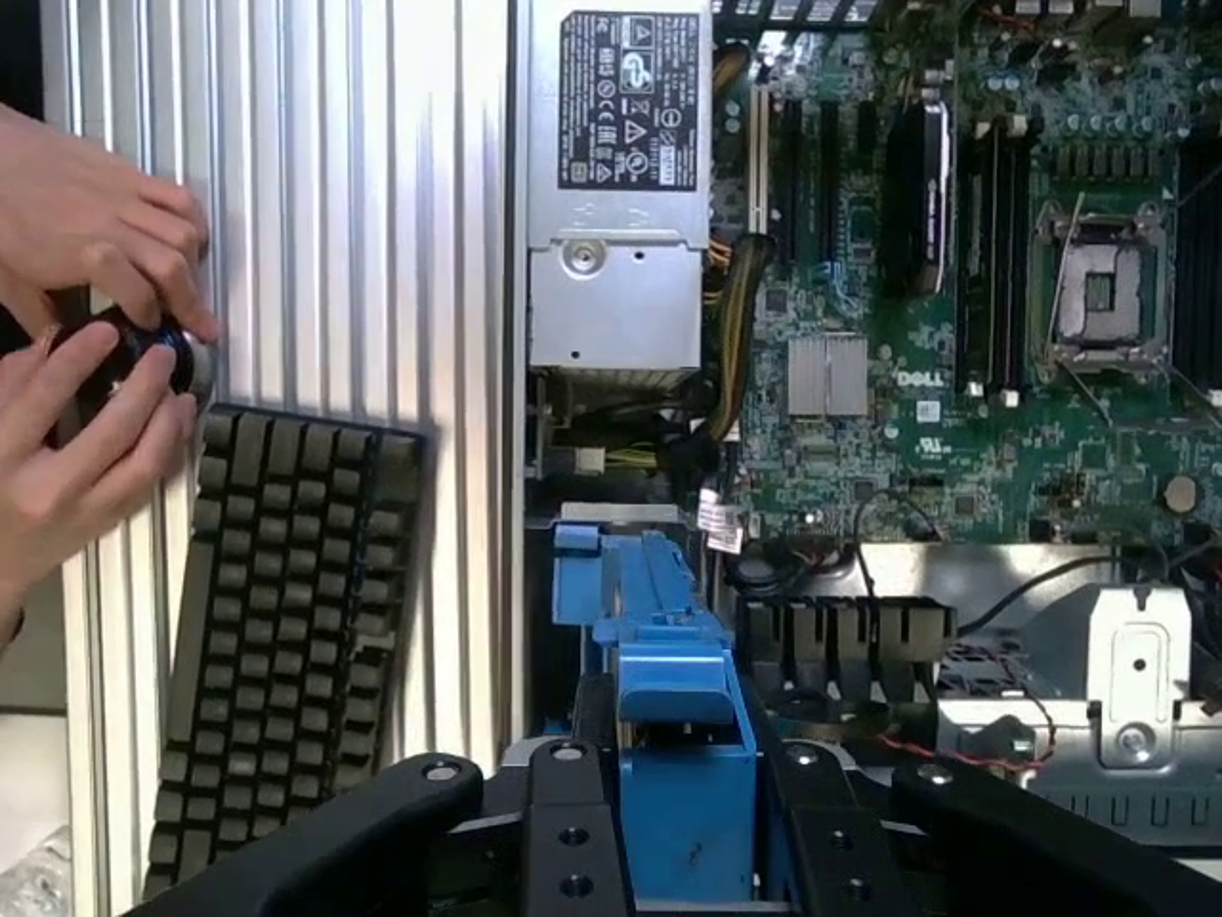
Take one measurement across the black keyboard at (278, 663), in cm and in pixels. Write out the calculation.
Physical size ≈ 12.0 cm
Edges: (177, 650), (389, 678)
Size in pixels = sqrt((389 - 177)^2 + (678 - 650)^2) = 214 px
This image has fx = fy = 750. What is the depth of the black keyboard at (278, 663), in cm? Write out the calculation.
Distance from the camera = focal length * physical size / size in pixels = 750 * 12.0 / 214 = 42.1 cm
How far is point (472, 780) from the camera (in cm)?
10.3
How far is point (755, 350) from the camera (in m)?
0.423
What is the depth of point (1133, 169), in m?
0.413
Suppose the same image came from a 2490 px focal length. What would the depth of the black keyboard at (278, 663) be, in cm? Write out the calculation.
Distance from the camera = focal length * physical size / size in pixels = 2490 * 12.0 / 214 = 139.6 cm
